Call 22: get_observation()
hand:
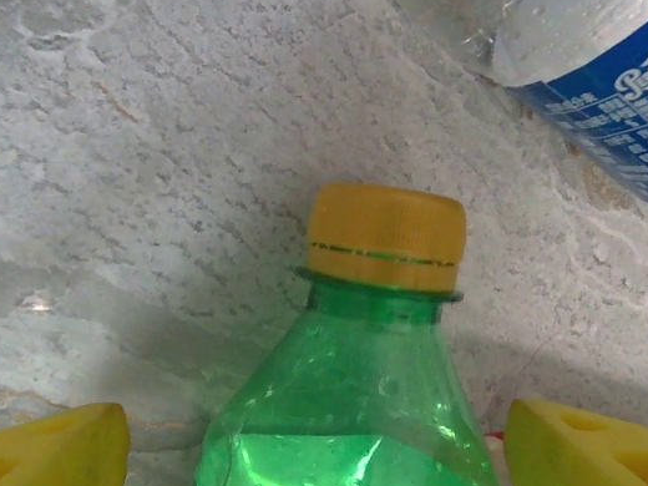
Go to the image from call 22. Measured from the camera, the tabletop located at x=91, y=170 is 9.9 centimetres away.
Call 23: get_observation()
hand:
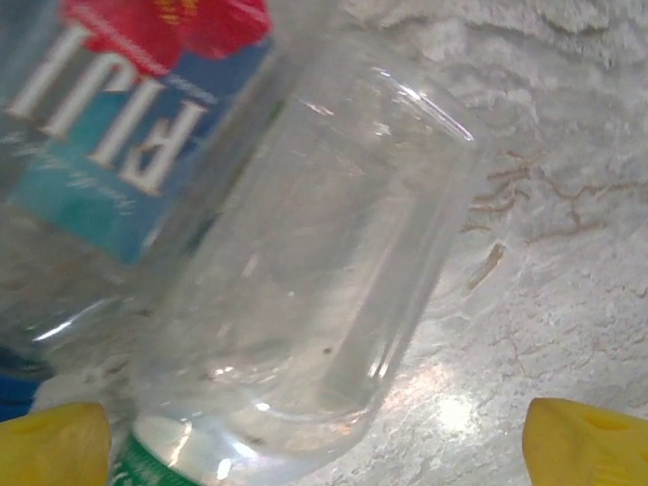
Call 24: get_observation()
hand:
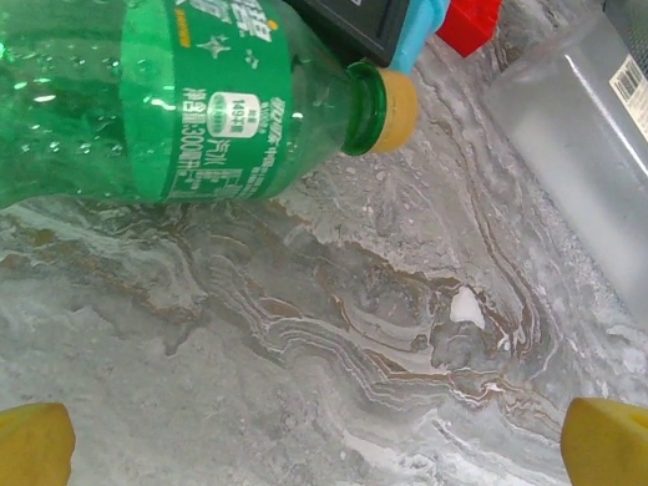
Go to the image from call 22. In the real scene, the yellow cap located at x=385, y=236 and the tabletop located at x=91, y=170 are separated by 6.2 centimetres, point to point.
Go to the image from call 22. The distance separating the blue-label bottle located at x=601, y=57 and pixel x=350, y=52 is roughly 5.0 centimetres.
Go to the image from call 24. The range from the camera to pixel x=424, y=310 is 21.0 centimetres.
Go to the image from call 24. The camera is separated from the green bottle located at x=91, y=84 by 10.3 centimetres.
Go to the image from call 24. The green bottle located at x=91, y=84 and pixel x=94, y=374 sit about 8.3 centimetres from each other.
